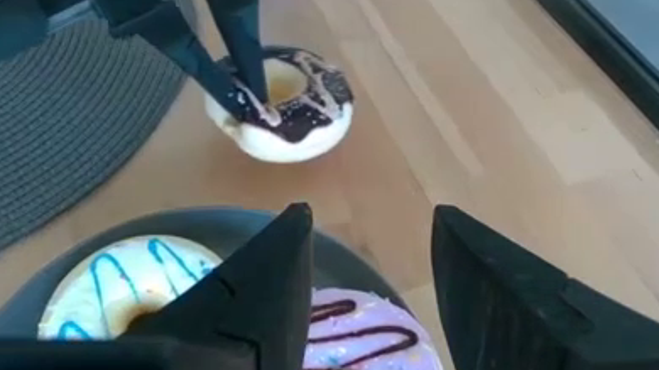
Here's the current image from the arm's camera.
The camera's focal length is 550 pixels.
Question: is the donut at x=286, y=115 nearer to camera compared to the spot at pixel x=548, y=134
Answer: yes

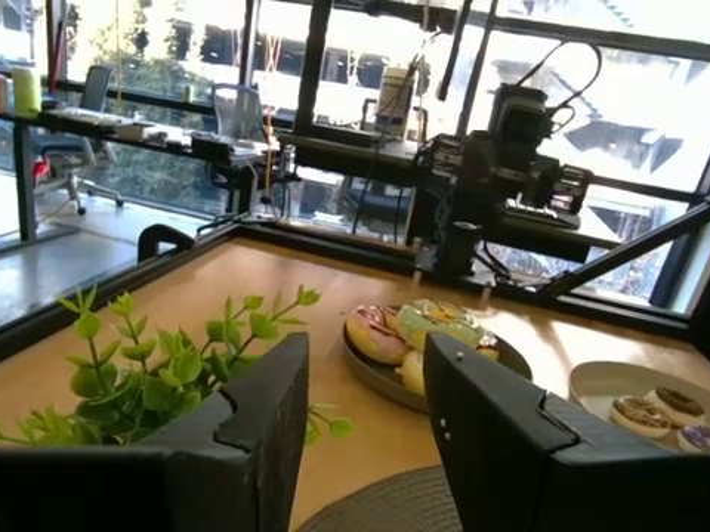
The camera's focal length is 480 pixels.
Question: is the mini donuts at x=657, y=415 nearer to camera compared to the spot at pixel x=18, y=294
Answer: yes

